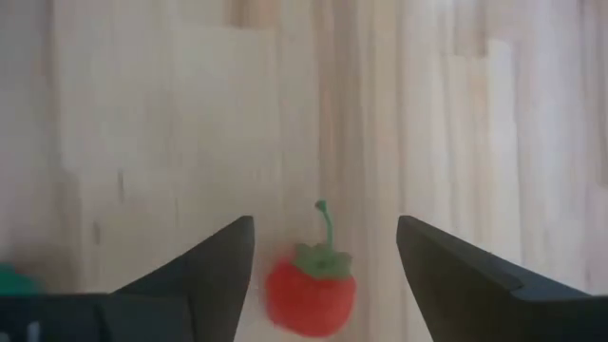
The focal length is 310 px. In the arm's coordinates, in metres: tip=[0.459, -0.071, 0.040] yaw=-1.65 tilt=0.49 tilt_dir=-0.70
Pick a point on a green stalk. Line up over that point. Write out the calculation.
Green stalk: pixel (329, 230)
Going straight down, the gripper lands at: (294, 212)
Offset right in the picture ~ 0.019 m
Offset up in the picture ~ -0.011 m
Picture right, in the arm's axes = (cos(yaw), sin(yaw)) = (cos(-1.65), sin(-1.65)) = (-0.079, -0.997)
Picture up, in the arm's axes = (-sin(yaw), cos(yaw)) = (0.997, -0.079)
Move = offset right * picture right + offset up * picture up = 0.019 * (-0.079, -0.997) + (-0.011) * (0.997, -0.079) = (-0.012, -0.018) m
Target = tip + move = (0.459, -0.071) + (-0.012, -0.018) = (0.447, -0.089) m
Distance to move = sqrt((-0.012)**2 + (-0.018)**2) = 0.022 m
Already lined up (within 0.02 m)? 0.022 >= 0.02, so no
